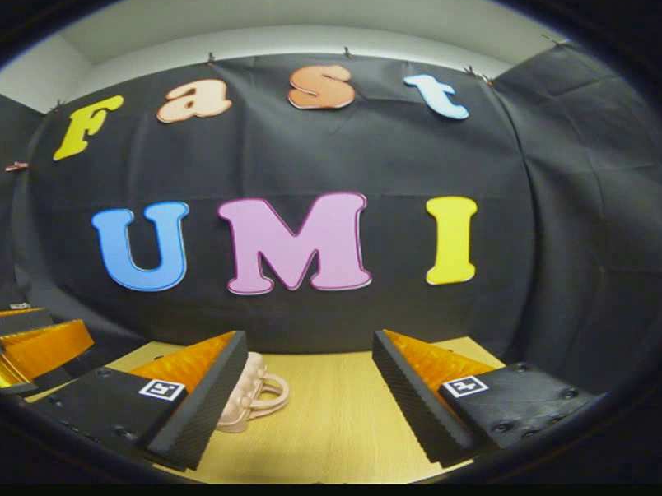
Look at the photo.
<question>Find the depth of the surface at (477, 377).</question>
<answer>7.9 centimeters.</answer>
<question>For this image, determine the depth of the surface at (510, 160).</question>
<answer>71.3 centimeters.</answer>
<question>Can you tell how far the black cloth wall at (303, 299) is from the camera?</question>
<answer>66.8 centimeters.</answer>
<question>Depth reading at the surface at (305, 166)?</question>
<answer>65.4 centimeters.</answer>
